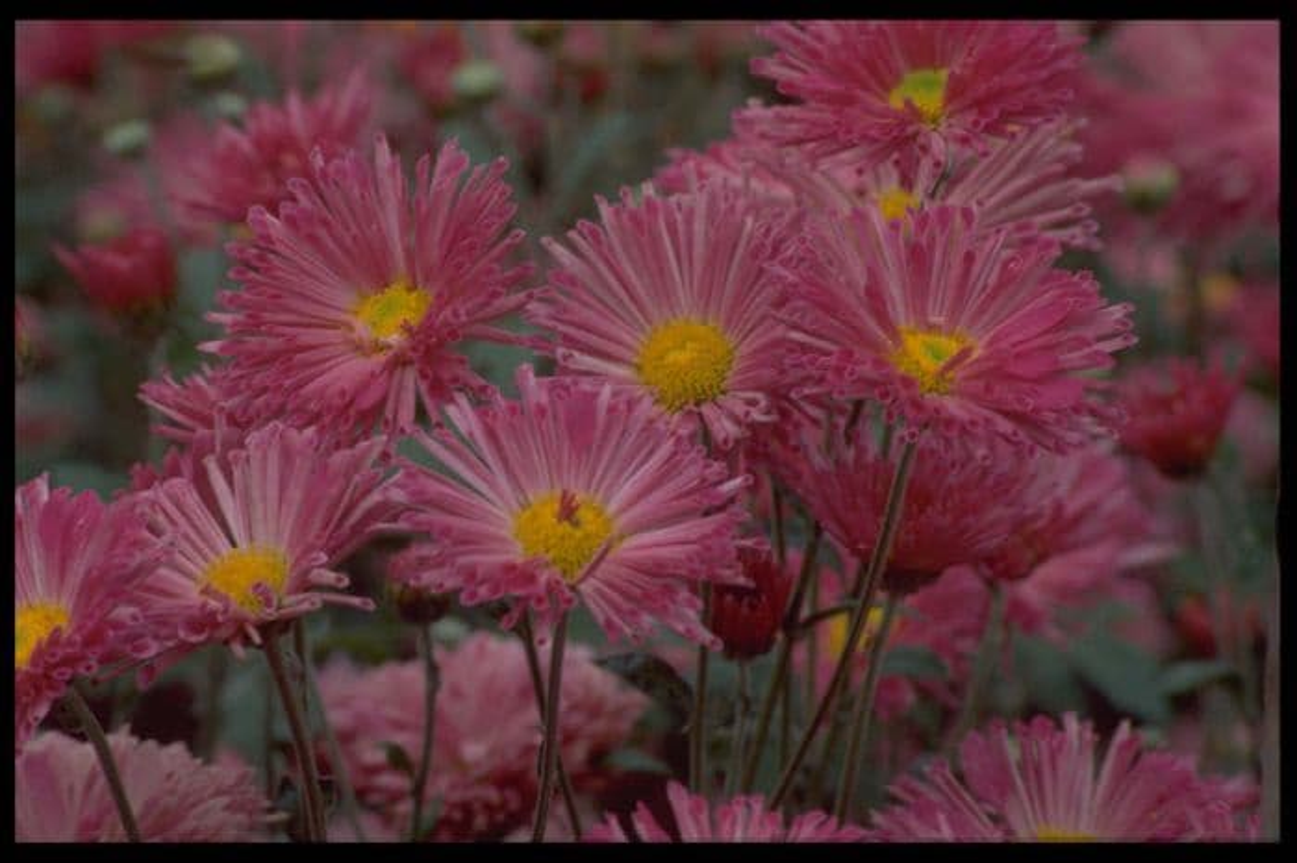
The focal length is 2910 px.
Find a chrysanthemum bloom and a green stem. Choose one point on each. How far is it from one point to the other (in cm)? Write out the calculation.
Chrysanthemum bloom: pixel (1057, 791), depth: about 55.3 cm
Green stem: pixel (856, 615), depth: about 51.4 cm
Gap across the image: about 5.4 cm
Depth gap = 55.3 - 51.4 = 3.9 cm
Straight-line distance = sqrt(gap across the image^2 + depth gap^2) = sqrt(5.4^2 + 3.9^2) = 6.7 cm
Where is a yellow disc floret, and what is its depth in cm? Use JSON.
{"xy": [562, 530], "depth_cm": 49.2}
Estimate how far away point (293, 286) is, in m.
0.520
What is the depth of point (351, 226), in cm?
52.3
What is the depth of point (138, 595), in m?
0.488
